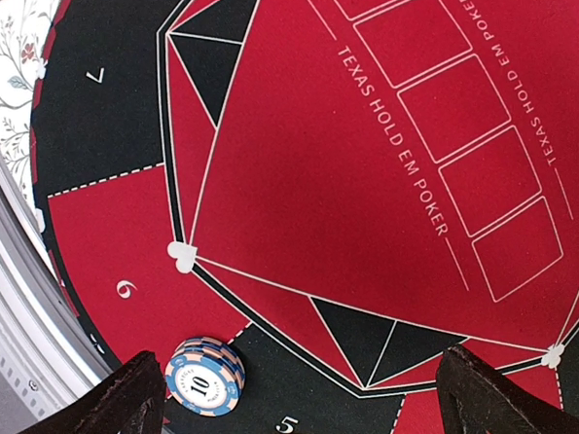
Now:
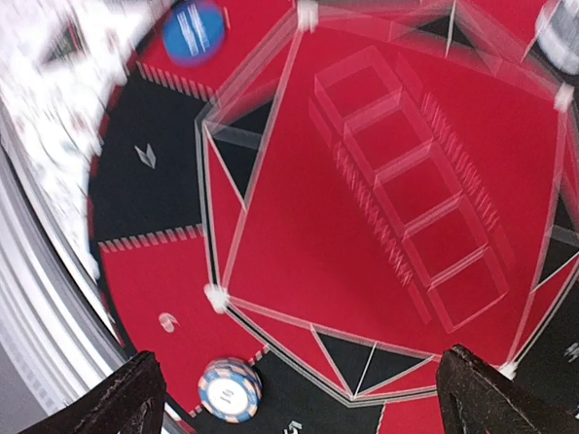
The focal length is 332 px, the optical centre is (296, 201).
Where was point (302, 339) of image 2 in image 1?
[296, 311]
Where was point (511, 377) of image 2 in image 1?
[556, 363]
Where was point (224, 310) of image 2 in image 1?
[193, 274]
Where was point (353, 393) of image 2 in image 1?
[366, 381]
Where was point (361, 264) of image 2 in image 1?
[378, 211]
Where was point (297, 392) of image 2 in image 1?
[290, 380]
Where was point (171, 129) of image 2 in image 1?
[128, 42]
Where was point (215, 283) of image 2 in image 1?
[181, 238]
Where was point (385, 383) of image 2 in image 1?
[407, 371]
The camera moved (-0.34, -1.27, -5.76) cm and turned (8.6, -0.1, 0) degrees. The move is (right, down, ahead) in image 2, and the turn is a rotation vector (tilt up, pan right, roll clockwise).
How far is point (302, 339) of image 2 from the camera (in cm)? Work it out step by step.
Match in image 1: (296, 311)
Lens distortion: too large to triangulate
Depth ~ 20.1 cm
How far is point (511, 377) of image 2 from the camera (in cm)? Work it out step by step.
Match in image 1: (556, 363)
Lens distortion: too large to triangulate
Depth ~ 18.1 cm
